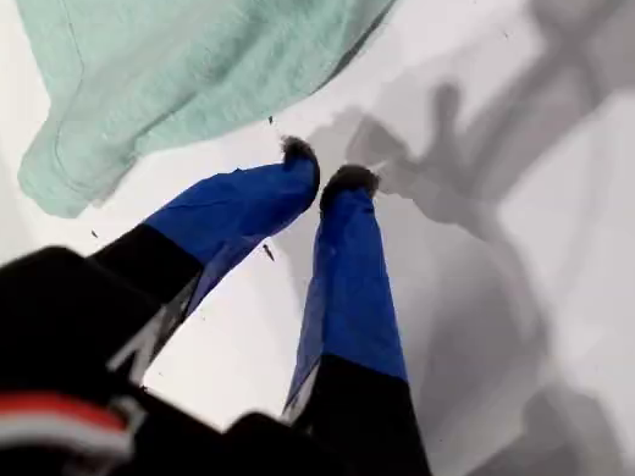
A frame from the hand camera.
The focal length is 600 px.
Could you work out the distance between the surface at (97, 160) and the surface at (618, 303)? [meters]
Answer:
approx 0.181 m
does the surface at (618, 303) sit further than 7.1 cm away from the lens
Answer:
Yes
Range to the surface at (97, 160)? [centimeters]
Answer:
I'd estimate 22.5 cm.
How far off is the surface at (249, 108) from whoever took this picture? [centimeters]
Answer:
The surface at (249, 108) sits about 21.0 cm away.
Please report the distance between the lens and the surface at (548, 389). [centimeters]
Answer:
17.8 cm from the camera.
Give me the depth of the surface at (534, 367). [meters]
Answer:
The depth is 0.179 m.
